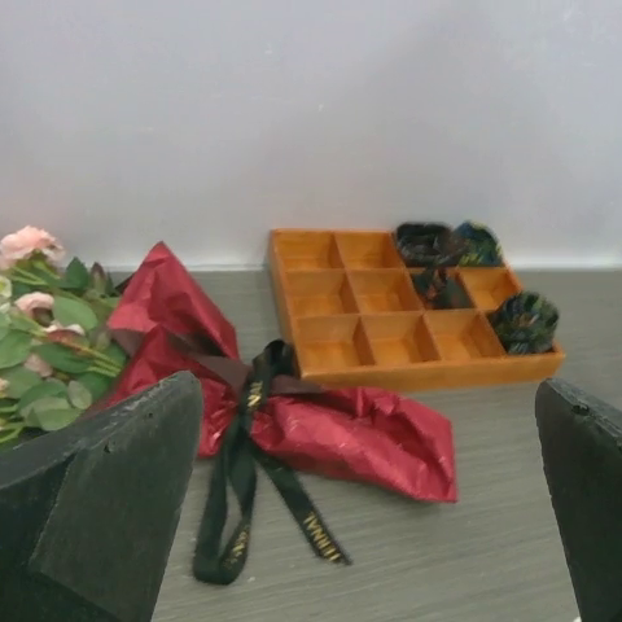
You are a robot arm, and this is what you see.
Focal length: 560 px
How far laterally do the gripper fingers have to travel to be aligned with the black ribbon at (217, 557)? 0.133 m left.
